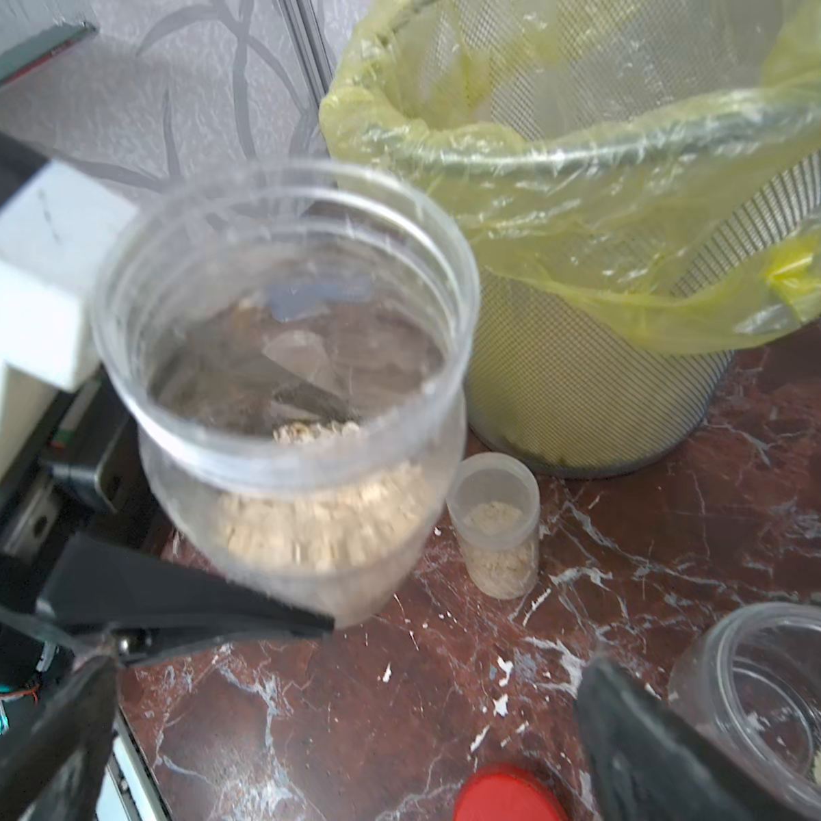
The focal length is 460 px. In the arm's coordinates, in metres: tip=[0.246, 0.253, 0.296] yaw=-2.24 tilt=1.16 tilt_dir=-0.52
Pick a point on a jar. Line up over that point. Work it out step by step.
Jar: at (804, 694)
Spot straight below the gripper: (485, 768)
Error right in the image ≈ 0.191 m
Error up in the image ≈ 0.033 m
Image right, in the arm's axes = (cos(yaw), sin(yaw)) = (cos(-2.24), sin(-2.24)) = (-0.620, -0.784)
Image up, in the arm's axes = (-sin(yaw), cos(yaw)) = (0.784, -0.620)
Move = error right × image right + error up × image up = 0.191 × (-0.620, -0.784) + 0.033 × (0.784, -0.620) = (-0.093, -0.170) m
Target = tip + move = (0.246, 0.253) + (-0.093, -0.170) = (0.153, 0.083) m
Distance to move = √((-0.093)² + (-0.170)²) = 0.194 m
Already lined up (within 0.02 m)? 0.194 ≥ 0.02, so no
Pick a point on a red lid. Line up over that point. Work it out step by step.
Red lid: at (503, 793)
Spot straight below the gripper: (485, 768)
Error right in the image ≈ 0.010 m
Error up in the image ≈ -0.013 m
Image right, in the arm's axes = (cos(yaw), sin(yaw)) = (cos(-2.24), sin(-2.24)) = (-0.620, -0.784)
Image up, in the arm's axes = (-sin(yaw), cos(yaw)) = (0.784, -0.620)
Move = error right × image right + error up × image up = 0.010 × (-0.620, -0.784) + (-0.013) × (0.784, -0.620) = (-0.016, 0.000) m
Target = tip + move = (0.246, 0.253) + (-0.016, 0.000) = (0.230, 0.253) m
Distance to move = √((-0.016)² + 0.000²) = 0.016 m
Already lined up (within 0.02 m)? 0.016 < 0.02, so yes
